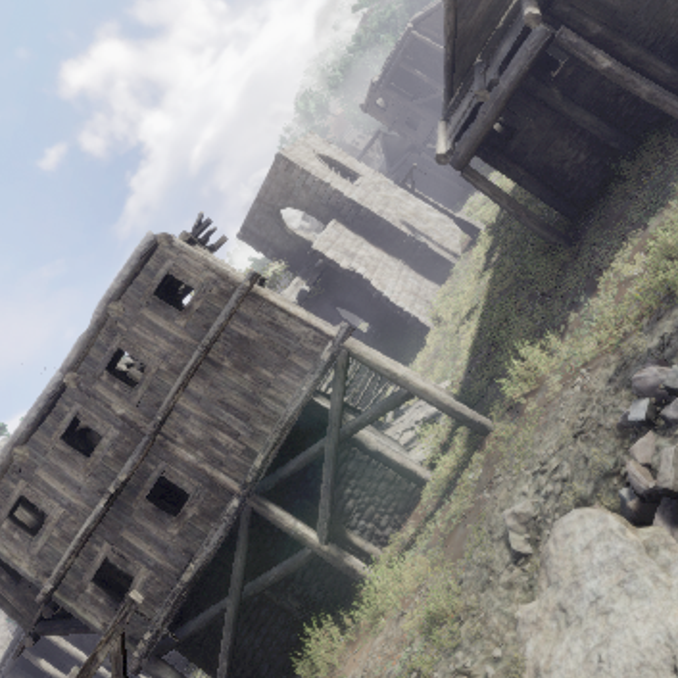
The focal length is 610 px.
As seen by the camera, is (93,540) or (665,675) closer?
(665,675)

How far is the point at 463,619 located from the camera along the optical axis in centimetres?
1197

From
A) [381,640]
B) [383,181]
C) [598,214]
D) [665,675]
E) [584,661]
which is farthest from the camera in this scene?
[383,181]

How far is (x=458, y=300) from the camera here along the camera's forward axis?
92.3 feet

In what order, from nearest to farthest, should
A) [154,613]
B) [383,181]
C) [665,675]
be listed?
[665,675] → [154,613] → [383,181]

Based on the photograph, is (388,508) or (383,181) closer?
(388,508)

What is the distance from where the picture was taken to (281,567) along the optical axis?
1626 centimetres

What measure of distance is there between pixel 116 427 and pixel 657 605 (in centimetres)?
1276

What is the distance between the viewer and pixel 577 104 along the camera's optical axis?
57.4ft

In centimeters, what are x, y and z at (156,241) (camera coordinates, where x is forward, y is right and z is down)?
(1613, -493, -269)

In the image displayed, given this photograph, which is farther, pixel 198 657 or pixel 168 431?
pixel 198 657

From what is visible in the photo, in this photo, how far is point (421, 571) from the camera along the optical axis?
15.0m

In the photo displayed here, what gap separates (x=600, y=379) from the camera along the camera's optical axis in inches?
485

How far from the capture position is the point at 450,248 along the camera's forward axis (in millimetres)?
34265

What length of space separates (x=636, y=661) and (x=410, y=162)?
153 feet

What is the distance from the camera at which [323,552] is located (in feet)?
52.8

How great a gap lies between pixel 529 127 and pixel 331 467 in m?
11.7

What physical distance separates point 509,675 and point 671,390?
4.86 m

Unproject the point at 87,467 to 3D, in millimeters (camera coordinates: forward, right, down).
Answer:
(16051, -6518, 3231)

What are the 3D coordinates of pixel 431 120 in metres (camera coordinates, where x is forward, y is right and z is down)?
(44.82, 6.86, -16.56)

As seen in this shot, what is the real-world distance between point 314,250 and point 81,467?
1631 centimetres

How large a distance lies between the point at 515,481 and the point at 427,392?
355 cm

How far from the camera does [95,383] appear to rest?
16161 mm
